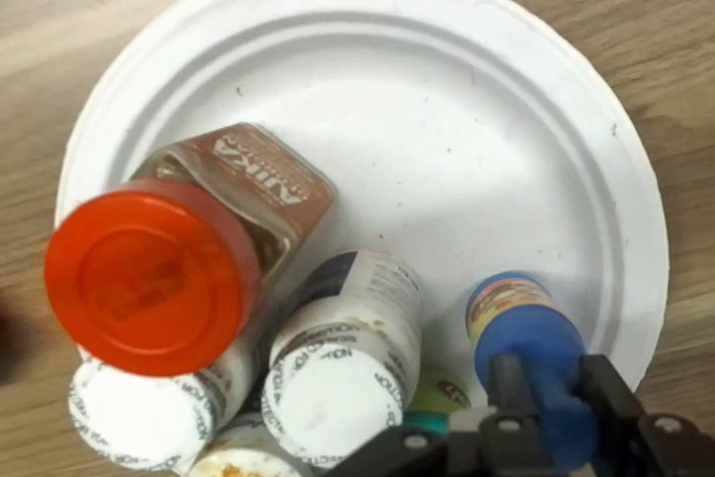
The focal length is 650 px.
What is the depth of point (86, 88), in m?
0.229
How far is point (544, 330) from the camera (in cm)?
18.2
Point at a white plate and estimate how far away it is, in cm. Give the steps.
Pixel: (417, 84)
Edge pixels: (127, 47), (667, 266)
Span in the image = sqrt((667 - 127)**2 + (266 - 47)**2) = 583 px
Actual span ~ 19.3 cm
Distance = focal length * actual span / span in the image = 650 * 19.3 / 583 = 21.5 cm
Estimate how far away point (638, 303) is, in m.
0.234
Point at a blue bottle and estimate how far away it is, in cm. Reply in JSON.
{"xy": [520, 326], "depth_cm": 18.3}
